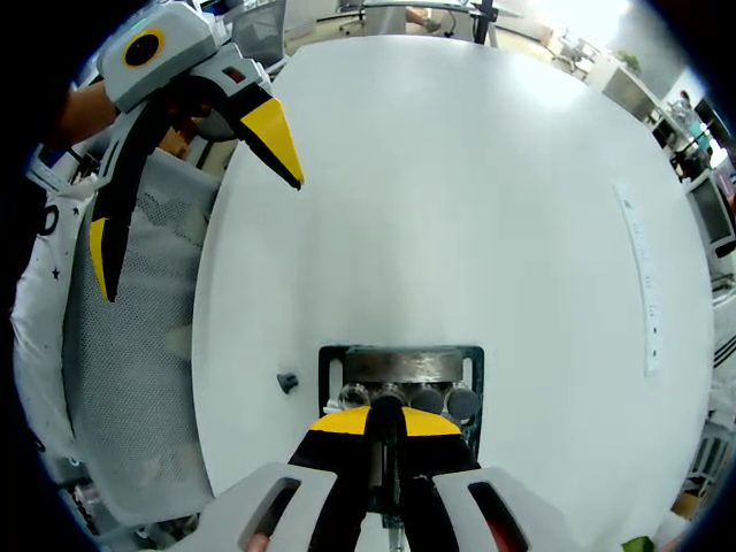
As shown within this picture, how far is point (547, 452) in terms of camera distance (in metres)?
0.169

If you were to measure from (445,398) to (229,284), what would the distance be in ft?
0.732

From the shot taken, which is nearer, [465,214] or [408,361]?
[408,361]

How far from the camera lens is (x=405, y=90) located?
0.267 metres

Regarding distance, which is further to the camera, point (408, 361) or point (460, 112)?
point (460, 112)

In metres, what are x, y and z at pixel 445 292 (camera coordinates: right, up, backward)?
(0.058, 0.000, -0.207)

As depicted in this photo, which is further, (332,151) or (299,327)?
(332,151)

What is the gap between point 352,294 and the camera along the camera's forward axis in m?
0.210

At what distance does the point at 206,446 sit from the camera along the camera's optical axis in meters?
0.184

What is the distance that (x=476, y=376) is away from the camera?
0.609 feet

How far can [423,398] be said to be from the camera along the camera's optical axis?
0.130 meters

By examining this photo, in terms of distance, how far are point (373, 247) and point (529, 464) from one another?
273mm

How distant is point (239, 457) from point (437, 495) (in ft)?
0.795

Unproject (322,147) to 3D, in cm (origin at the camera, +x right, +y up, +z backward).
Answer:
(-6.7, 17.1, -24.6)

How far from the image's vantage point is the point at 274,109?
89 mm

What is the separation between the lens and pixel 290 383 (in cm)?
18.6

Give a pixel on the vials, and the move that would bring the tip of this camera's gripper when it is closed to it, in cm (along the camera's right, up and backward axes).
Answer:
(352,400), offset (-2.1, -0.7, -1.9)

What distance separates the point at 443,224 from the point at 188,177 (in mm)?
311
